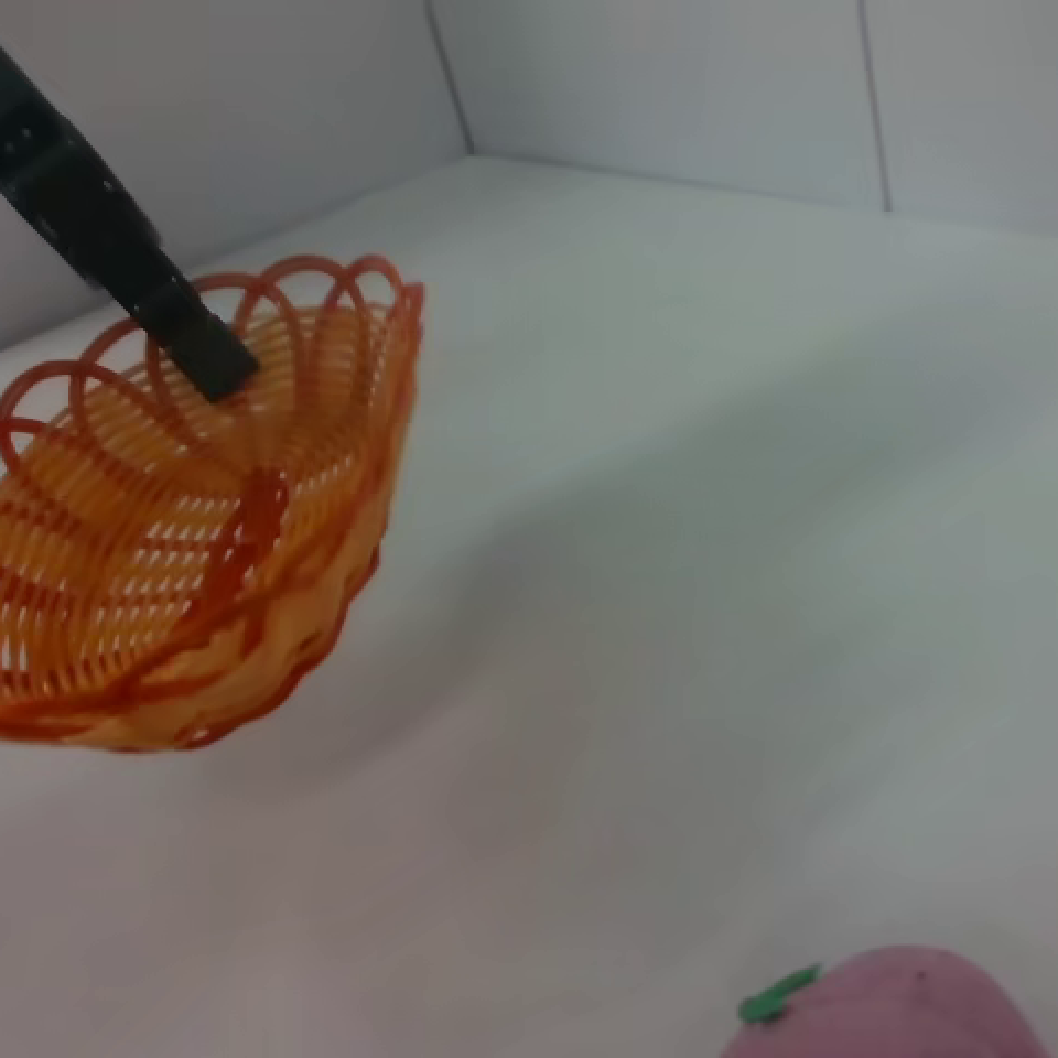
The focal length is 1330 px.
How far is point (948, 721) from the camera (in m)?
0.32
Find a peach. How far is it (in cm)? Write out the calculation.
Location: (895, 1008)
Endpoints: (743, 1001), (1012, 1001)
Size in the image = 1012 - 743 = 269 px
Actual size: about 4.2 cm
Depth = focal length * actual size / size in the image = 1330 * 4.2 / 269 = 20.8 cm
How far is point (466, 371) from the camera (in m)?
0.59
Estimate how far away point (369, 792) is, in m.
0.35
